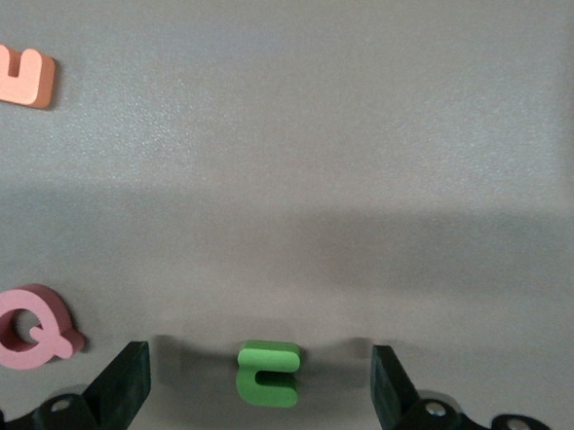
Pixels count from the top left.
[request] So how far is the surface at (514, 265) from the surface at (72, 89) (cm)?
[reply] 18.4 cm
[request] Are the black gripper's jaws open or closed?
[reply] Open, spread apart
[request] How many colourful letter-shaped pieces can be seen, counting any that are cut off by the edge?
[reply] There are three letter-shaped pieces.
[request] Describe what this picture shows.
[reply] Orange, pink and green letter-shaped pieces lie on a plain grey surface, with the black jaws of a gripper on either side of the green one.
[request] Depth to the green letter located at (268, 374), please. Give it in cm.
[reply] 15.0 cm
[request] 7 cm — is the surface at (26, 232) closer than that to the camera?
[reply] No
